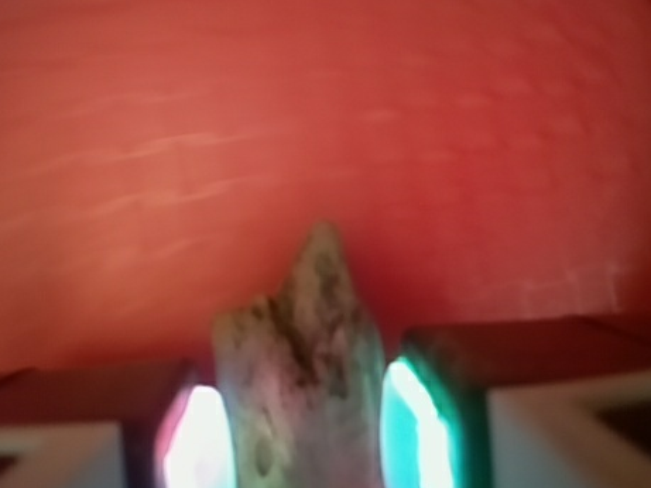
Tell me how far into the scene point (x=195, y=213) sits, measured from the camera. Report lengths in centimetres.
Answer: 7.5 centimetres.
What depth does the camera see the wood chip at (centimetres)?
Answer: 7.1 centimetres.
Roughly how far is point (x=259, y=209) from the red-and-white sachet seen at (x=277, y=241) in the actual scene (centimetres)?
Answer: Not in view.
